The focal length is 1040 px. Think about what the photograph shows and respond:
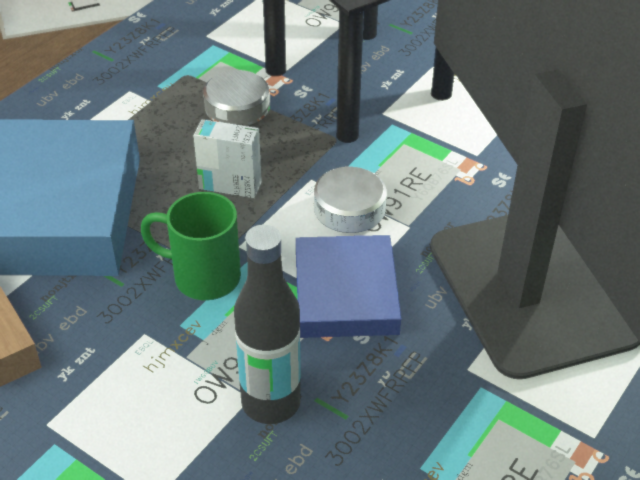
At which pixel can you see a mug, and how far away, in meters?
[200,257], 1.086 meters

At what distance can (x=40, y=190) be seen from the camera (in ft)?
3.817

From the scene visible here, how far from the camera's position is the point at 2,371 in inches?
40.96

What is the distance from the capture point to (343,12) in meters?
1.190

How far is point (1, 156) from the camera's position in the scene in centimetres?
120.3

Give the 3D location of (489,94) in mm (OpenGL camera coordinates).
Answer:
(185, 159, -1134)

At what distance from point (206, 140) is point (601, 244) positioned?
0.472m

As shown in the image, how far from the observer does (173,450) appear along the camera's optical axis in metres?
1.001

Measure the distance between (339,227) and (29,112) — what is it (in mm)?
461

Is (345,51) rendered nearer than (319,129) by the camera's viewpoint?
Yes

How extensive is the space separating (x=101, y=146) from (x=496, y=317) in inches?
19.50

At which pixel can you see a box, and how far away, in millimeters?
(228, 158), 1212 millimeters

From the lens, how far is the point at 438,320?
1118 mm

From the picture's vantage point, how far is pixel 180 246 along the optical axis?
3.555 feet

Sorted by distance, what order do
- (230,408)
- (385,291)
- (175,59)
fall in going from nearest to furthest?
(230,408)
(385,291)
(175,59)

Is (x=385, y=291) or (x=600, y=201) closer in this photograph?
(x=600, y=201)

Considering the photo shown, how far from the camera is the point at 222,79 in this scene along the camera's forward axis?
1356 mm

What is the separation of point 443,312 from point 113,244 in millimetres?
365

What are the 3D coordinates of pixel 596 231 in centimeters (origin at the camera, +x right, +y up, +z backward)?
(25.7, 0.8, -96.8)
